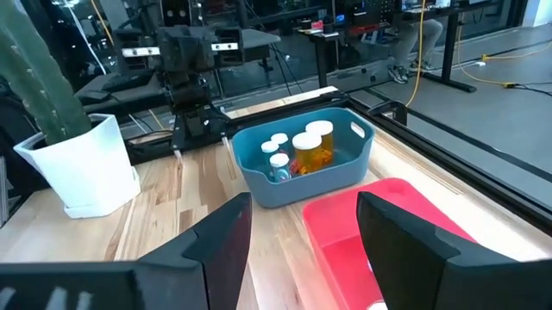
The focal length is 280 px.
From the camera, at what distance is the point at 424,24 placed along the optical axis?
2558 mm

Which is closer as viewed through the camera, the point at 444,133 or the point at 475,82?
the point at 444,133

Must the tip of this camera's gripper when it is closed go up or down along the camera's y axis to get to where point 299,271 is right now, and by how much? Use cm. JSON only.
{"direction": "down", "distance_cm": 11.3}

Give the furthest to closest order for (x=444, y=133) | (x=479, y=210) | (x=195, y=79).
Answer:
(x=444, y=133) → (x=195, y=79) → (x=479, y=210)

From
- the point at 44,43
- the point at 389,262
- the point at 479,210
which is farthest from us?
the point at 44,43

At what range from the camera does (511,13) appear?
419.5 centimetres

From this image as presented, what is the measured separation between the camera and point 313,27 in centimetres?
253.2

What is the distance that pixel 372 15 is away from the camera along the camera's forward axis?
2.173 metres

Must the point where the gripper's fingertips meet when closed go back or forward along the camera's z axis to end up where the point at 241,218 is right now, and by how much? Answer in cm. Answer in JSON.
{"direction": "back", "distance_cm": 2.4}

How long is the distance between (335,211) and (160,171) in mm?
399

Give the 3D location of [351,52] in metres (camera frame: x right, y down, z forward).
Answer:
(0.860, -1.295, 3.487)

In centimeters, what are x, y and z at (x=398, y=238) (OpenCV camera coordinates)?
(3.1, 2.2, 7.5)

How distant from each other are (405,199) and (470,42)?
15.825ft

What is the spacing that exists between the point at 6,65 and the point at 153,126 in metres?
0.459

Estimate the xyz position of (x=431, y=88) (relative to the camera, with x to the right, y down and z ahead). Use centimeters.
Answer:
(160.3, -72.5, 299.1)

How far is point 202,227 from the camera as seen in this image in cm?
7.4

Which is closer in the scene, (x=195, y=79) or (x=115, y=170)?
(x=115, y=170)

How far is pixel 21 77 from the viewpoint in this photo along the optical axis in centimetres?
39.4

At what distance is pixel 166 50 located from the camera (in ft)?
1.319

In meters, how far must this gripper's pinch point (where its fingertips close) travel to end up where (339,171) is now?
0.301

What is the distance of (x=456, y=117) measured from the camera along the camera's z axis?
232.3 centimetres

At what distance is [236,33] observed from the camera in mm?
468

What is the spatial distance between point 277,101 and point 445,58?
2.937m

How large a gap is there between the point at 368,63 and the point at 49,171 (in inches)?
143.87

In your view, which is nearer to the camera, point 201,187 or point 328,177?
point 328,177

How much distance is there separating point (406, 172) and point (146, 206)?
435 mm

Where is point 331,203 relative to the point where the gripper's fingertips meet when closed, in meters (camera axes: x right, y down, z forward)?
(0.046, 0.037, 0.212)
